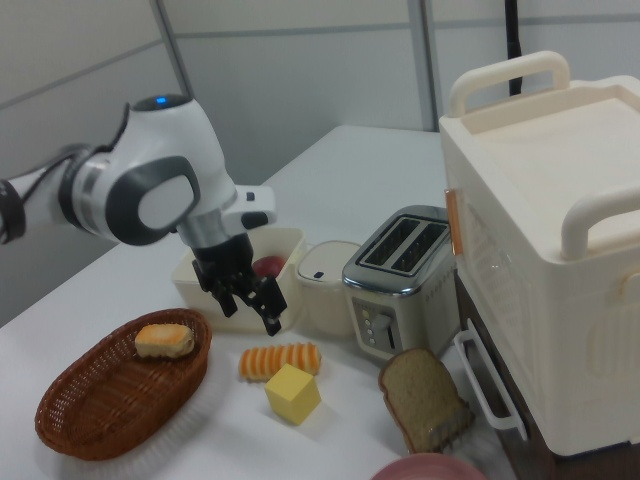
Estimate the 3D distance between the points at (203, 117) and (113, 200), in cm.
14.4
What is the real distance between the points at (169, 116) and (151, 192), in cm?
8.8
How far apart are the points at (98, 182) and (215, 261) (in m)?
0.19
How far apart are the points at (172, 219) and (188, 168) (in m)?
0.06
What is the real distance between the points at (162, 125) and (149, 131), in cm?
1.5
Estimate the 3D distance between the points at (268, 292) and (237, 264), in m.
0.05
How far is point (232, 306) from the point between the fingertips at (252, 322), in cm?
4.5
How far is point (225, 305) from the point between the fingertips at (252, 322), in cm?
4.9
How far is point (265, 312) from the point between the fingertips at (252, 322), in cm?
7.3
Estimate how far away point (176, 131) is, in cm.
66.4
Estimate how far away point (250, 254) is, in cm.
79.9
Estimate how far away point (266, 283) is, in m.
0.78
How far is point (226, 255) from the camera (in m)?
0.77
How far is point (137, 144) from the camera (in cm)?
65.0
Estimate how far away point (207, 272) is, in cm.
78.7
